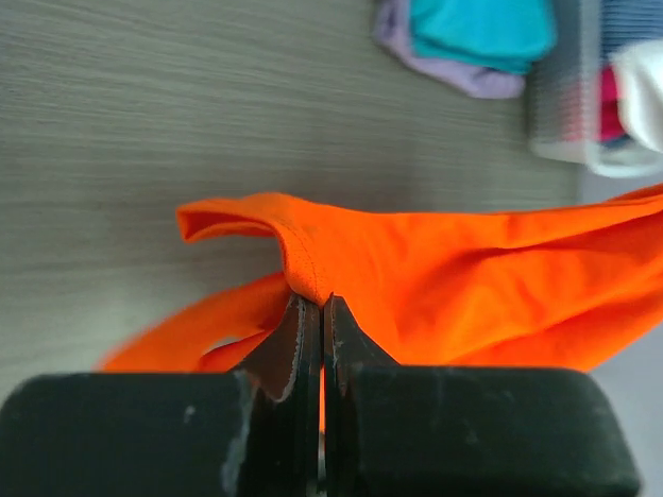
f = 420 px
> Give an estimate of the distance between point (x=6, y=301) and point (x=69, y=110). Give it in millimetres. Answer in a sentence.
Going straight from point (x=6, y=301) to point (x=69, y=110) covers 146 millimeters.
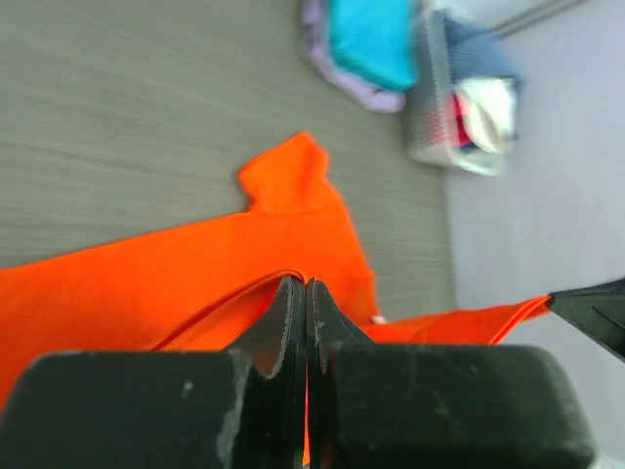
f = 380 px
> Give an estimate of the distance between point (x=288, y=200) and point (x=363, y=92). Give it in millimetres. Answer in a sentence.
Going straight from point (x=288, y=200) to point (x=363, y=92) covers 281 millimeters.
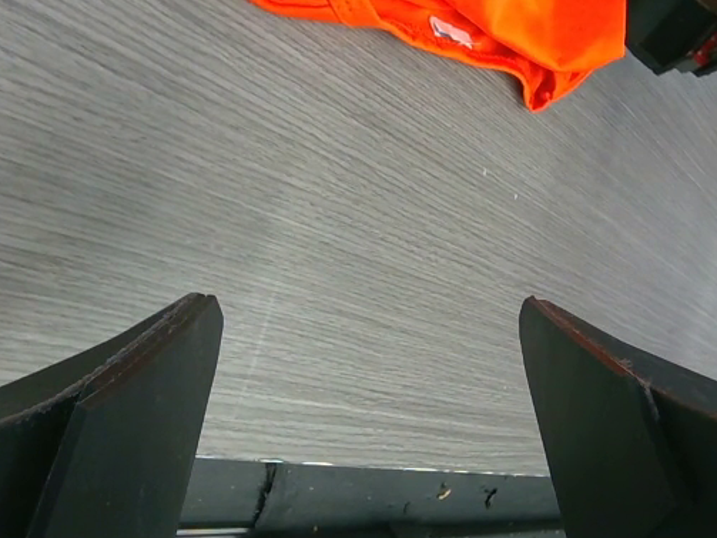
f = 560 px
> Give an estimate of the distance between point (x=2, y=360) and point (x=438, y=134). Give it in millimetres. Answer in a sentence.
Going straight from point (x=2, y=360) to point (x=438, y=134) covers 211 millimeters.
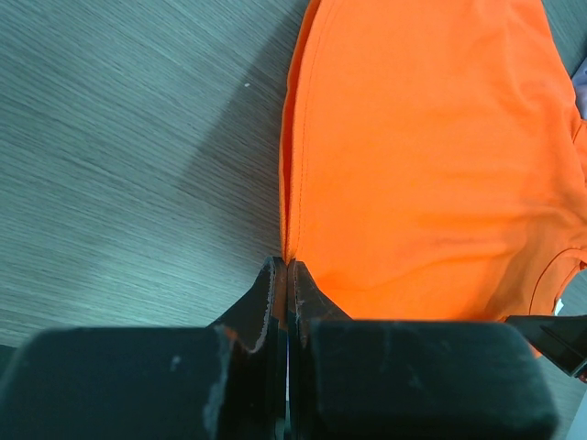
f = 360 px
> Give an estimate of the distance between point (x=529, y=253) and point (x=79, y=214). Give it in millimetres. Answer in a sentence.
Going straight from point (x=529, y=253) to point (x=79, y=214) covers 482 millimeters.
